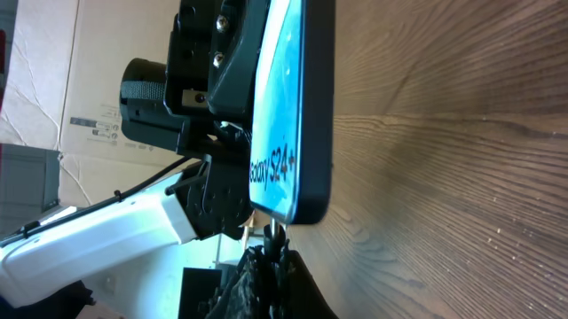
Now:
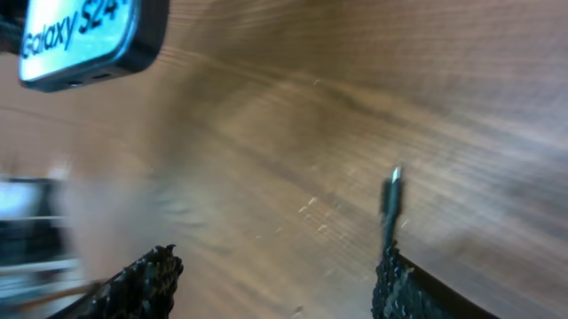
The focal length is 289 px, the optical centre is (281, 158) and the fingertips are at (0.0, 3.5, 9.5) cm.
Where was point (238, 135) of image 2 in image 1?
[421, 178]
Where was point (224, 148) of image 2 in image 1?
[410, 191]
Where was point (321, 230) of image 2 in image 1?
[514, 261]
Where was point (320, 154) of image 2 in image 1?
[500, 185]
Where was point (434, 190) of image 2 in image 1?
out of view
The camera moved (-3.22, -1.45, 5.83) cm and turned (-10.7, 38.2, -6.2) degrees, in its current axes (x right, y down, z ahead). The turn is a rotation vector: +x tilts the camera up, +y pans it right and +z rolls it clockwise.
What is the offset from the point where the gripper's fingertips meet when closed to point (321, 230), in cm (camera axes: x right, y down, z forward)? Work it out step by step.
Same point in image 1: (514, 261)
Lens distortion: small
Without the rotation = (514, 261) rotated by (10.7, -38.2, 6.2) degrees = (274, 196)
Shift in x = 274 - 321 = -47 px
Pixels from centre = 274 - 281 = -7 px
Depth = (focal length × move right - pixels from centre × move ahead) / shift = (289 × (-3.22) - (-7) × 5.83) / (-47) = (-930.58 - (-40.81)) / (-47) = -889.77 / (-47) = 18.9 cm
Right of the camera = (x - centre x) × depth / focal length = (321 - 281) × 18.9 / 289 = 2.6 cm
Down from the camera = (y - centre y) × depth / focal length = (230 - 158) × 18.9 / 289 = 4.7 cm
Offset = (right, down, depth) - fingertips = (2.6, 4.7, 18.9) - (0.0, 3.5, 9.5) = (2.6, 1.2, 9.4) cm
If I closed now, would that point be between the fingertips? no
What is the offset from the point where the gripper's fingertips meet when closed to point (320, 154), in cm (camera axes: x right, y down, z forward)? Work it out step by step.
Same point in image 1: (500, 185)
Lens distortion: small
Without the rotation = (500, 185) rotated by (10.7, -38.2, 6.2) degrees = (275, 138)
Shift in x = 275 - 320 = -45 px
Pixels from centre = 275 - 281 = -6 px
Depth = (focal length × move right - pixels from centre × move ahead) / shift = (289 × (-3.22) - (-6) × 5.83) / (-45) = (-930.58 - (-34.98)) / (-45) = -895.6 / (-45) = 19.9 cm
Right of the camera = (x - centre x) × depth / focal length = (320 - 281) × 19.9 / 289 = 2.7 cm
Down from the camera = (y - centre y) × depth / focal length = (154 - 158) × 19.9 / 289 = -0.3 cm
Offset = (right, down, depth) - fingertips = (2.7, -0.3, 19.9) - (0.0, 3.5, 9.5) = (2.7, -3.8, 10.4) cm
If I closed now, would that point be between the fingertips? no
